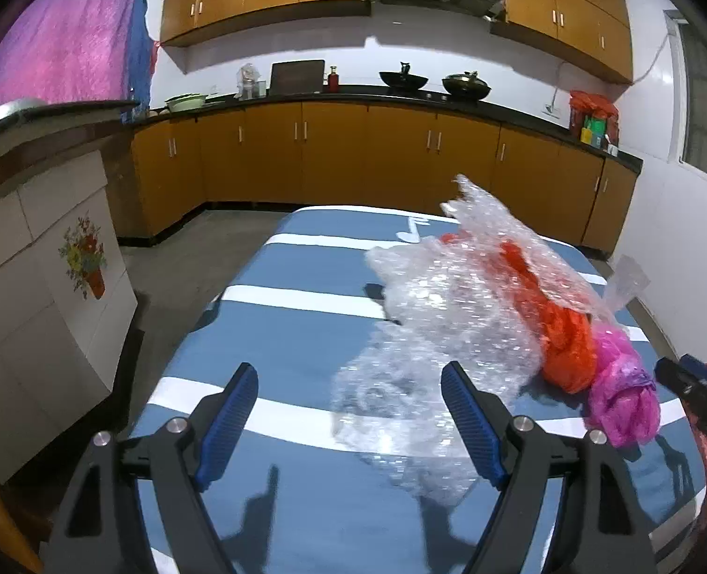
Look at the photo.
Tell me how far it is between the bubble wrap @ (446, 326) and the surface at (167, 253).
Answer: about 163.2 cm
Please report the distance between the lens and the bubble wrap @ (446, 326).
Answer: about 20.3 cm
Identify the one closer to the camera: the surface at (242, 413) or the blue striped counter @ (277, 363).
Answer: the surface at (242, 413)
does the camera sit more than 4.1 cm from the surface at (467, 389)
Answer yes or no.
Answer: yes
Does the surface at (311, 305) appear closer to the camera than the surface at (167, 253) in this picture? Answer yes or no.
Answer: yes
Estimate depth: the surface at (496, 388).
Answer: about 18.2 cm
